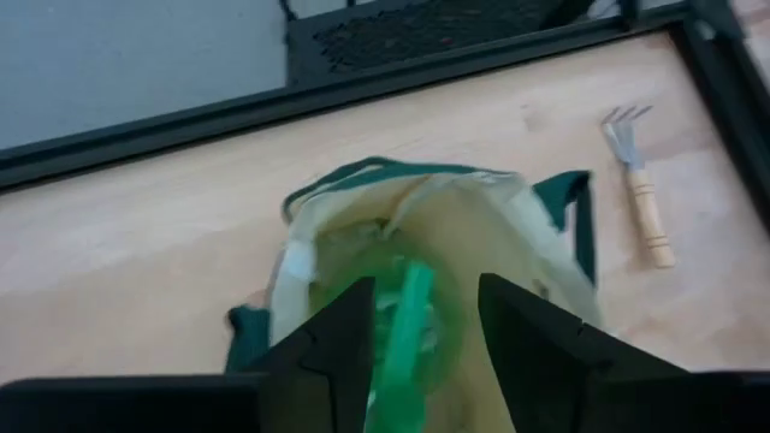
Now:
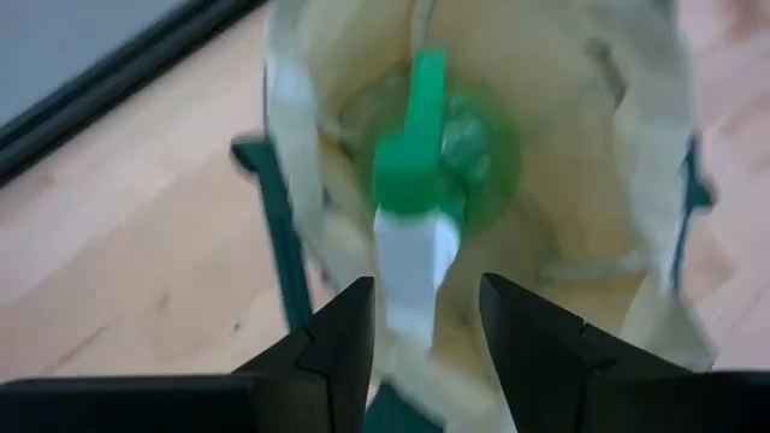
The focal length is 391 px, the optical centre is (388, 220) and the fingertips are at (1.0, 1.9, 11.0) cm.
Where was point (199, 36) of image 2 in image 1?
[204, 136]
